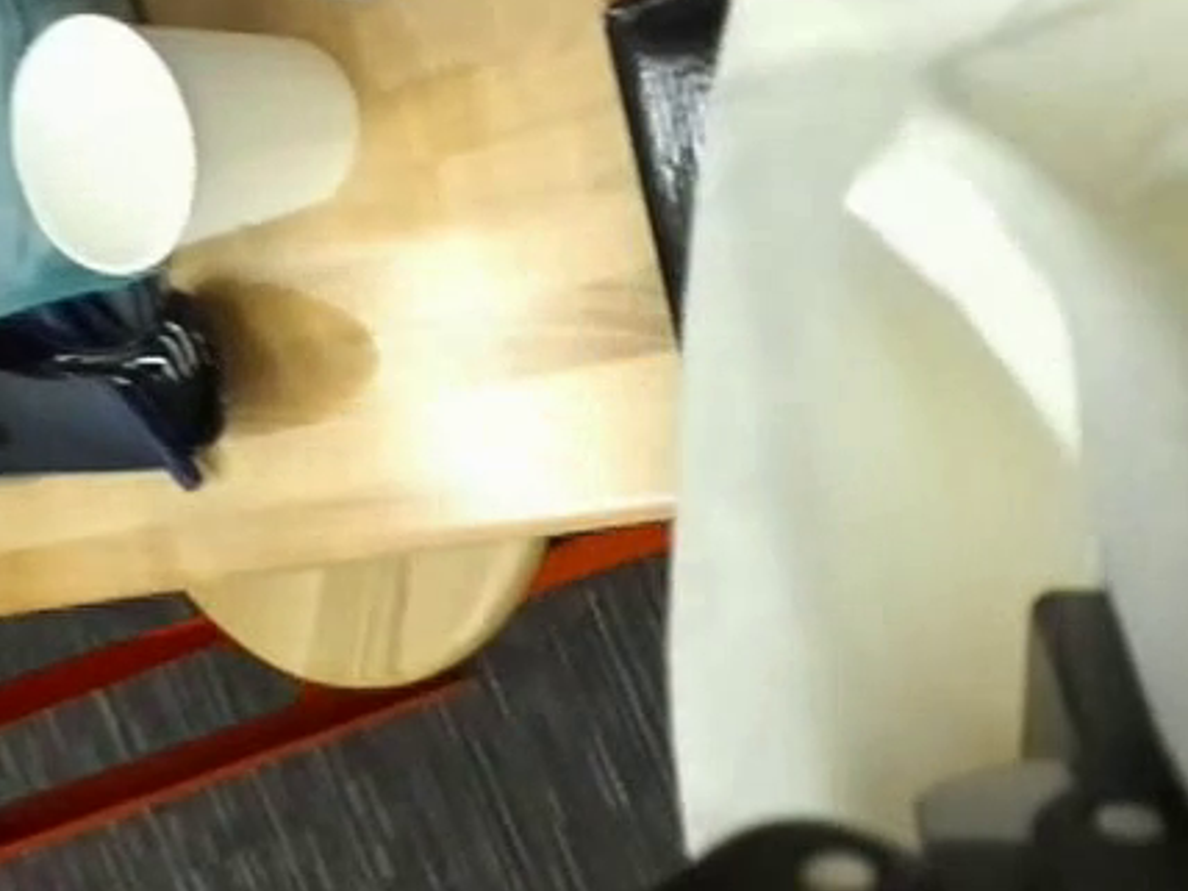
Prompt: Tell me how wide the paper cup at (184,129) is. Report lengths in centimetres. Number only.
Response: 7.4

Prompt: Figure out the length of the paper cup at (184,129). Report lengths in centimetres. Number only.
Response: 10.8

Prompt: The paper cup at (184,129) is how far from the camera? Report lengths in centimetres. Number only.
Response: 64.0

